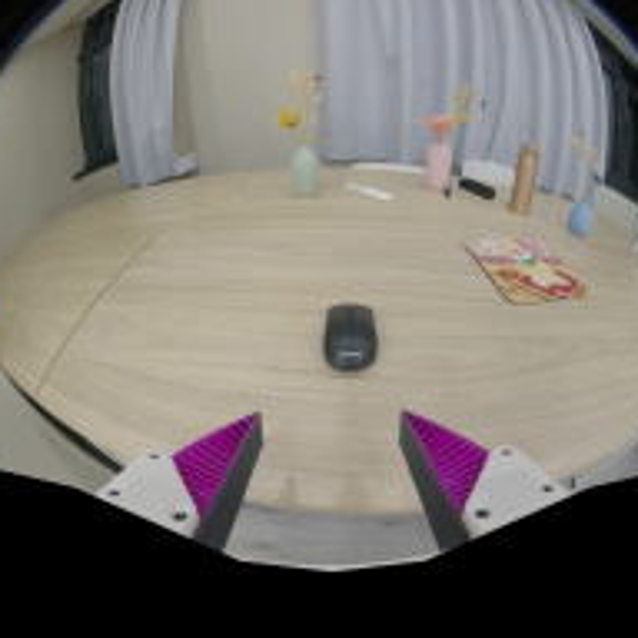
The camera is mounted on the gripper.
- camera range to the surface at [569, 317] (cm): 34.9
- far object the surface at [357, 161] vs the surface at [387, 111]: surface at [357, 161]
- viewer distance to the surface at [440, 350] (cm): 32.9
